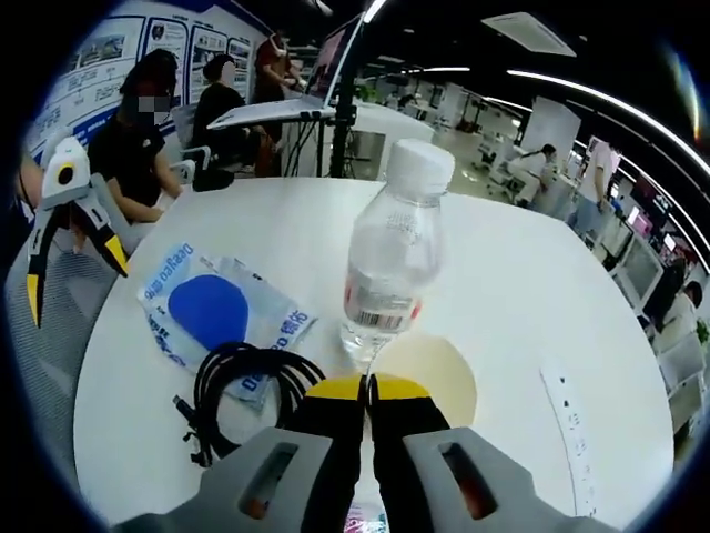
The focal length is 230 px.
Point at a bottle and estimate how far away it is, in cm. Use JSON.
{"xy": [395, 241], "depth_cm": 11.5}
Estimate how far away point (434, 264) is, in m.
0.121
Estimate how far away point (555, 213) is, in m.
2.156
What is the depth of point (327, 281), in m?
0.265
